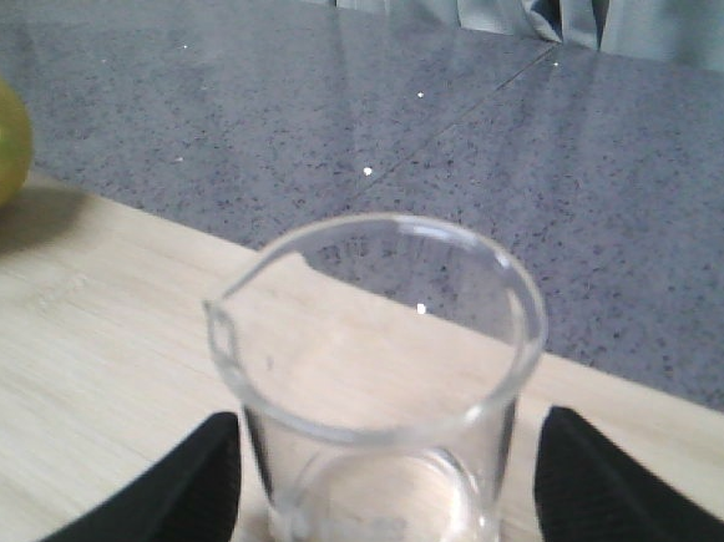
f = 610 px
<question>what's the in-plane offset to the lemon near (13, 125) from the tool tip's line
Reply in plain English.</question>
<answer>12.3 centimeters left and 5.0 centimeters up in the end effector's frame.</answer>
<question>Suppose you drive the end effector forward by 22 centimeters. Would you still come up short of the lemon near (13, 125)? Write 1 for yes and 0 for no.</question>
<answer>0</answer>
